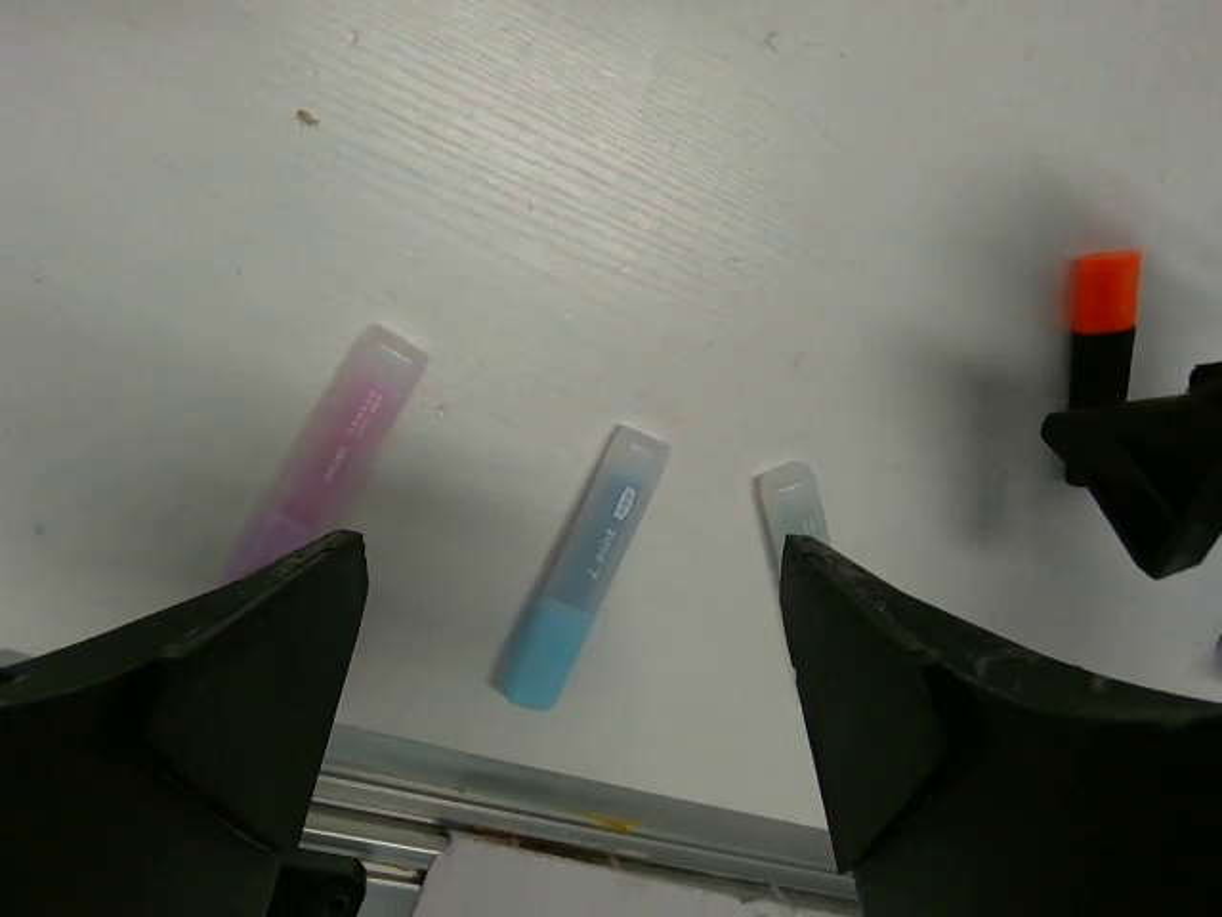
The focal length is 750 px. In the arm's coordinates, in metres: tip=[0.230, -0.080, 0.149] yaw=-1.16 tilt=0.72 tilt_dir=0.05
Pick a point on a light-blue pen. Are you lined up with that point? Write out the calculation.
Light-blue pen: pixel (545, 650)
Going straight down, the gripper lands at: (476, 432)
Offset right in the picture ~ 0.022 m
Offset up in the picture ~ -0.085 m
Picture right, in the arm's axes = (cos(yaw), sin(yaw)) = (cos(-1.16), sin(-1.16)) = (0.399, -0.917)
Picture up, in the arm's axes = (-sin(yaw), cos(yaw)) = (0.917, 0.399)
Move = offset right * picture right + offset up * picture up = 0.022 * (0.399, -0.917) + (-0.085) * (0.917, 0.399) = (-0.069, -0.054) m
Target = tip + move = (0.230, -0.080) + (-0.069, -0.054) = (0.161, -0.134) m
Distance to move = sqrt((-0.069)**2 + (-0.054)**2) = 0.088 m
Lined up (within 0.02 m)? 0.088 >= 0.02, so no
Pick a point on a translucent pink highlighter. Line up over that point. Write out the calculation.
Translucent pink highlighter: pixel (375, 381)
Going straight down, the gripper lands at: (476, 432)
Offset right in the picture ~ -0.035 m
Offset up in the picture ~ 0.021 m
Picture right, in the arm's axes = (cos(yaw), sin(yaw)) = (cos(-1.16), sin(-1.16)) = (0.399, -0.917)
Picture up, in the arm's axes = (-sin(yaw), cos(yaw)) = (0.917, 0.399)
Move = offset right * picture right + offset up * picture up = -0.035 * (0.399, -0.917) + 0.021 * (0.917, 0.399) = (0.005, 0.040) m
Target = tip + move = (0.230, -0.080) + (0.005, 0.040) = (0.235, -0.040) m
Distance to move = sqrt(0.005**2 + 0.040**2) = 0.040 m
Lined up already (within 0.02 m)? 0.040 >= 0.02, so no
